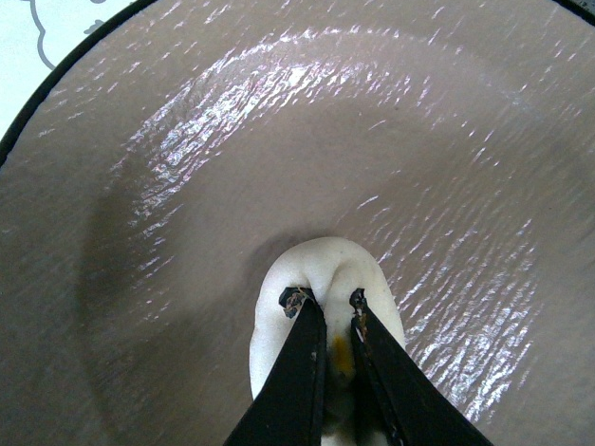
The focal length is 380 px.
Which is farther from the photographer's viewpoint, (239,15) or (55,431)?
(239,15)

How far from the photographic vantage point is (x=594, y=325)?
0.115 m

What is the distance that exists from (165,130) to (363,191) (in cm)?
6.8

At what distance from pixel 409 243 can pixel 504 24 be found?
0.080 meters

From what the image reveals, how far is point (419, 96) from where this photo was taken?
13.3cm

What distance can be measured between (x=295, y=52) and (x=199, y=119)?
0.040 m

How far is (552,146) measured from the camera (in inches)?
4.97

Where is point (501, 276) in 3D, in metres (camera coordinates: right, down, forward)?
(0.066, 0.017, 0.122)

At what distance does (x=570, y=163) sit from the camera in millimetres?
124

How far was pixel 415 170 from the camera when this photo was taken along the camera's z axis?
0.427ft

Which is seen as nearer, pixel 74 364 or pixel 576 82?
pixel 74 364

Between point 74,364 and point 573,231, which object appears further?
point 573,231

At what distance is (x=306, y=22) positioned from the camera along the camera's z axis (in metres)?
0.127

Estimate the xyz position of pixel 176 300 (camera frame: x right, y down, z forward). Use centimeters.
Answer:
(-3.7, 2.4, 11.4)

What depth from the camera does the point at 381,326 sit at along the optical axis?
8.2cm

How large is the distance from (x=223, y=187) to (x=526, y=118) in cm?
10.5

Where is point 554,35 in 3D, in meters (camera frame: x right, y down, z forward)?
(0.084, -0.061, 0.124)

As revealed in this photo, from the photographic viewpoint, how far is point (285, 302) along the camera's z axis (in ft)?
0.314

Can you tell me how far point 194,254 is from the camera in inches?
4.66

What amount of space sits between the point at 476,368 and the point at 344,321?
0.191 feet
